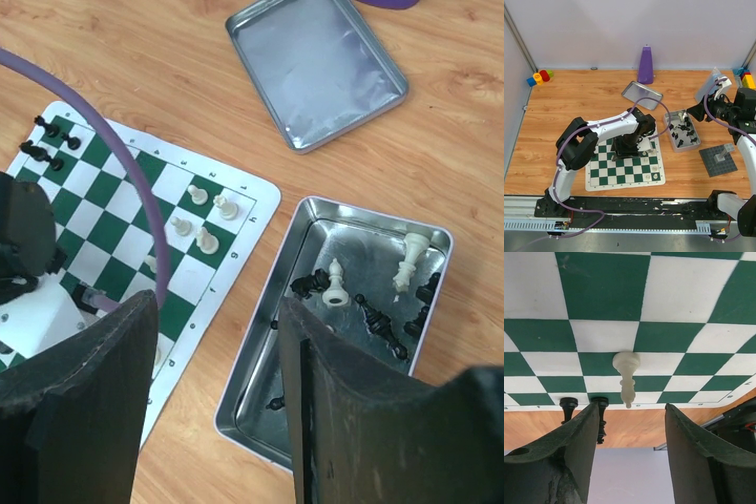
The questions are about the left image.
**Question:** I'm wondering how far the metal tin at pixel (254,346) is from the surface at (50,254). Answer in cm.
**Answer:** 16

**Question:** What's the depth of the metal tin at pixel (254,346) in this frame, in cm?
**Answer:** 35

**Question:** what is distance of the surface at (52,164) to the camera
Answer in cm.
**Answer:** 51

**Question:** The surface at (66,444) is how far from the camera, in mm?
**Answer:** 67

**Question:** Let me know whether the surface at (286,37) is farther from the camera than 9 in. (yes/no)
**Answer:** Yes

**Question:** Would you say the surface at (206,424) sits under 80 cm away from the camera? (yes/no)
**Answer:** Yes

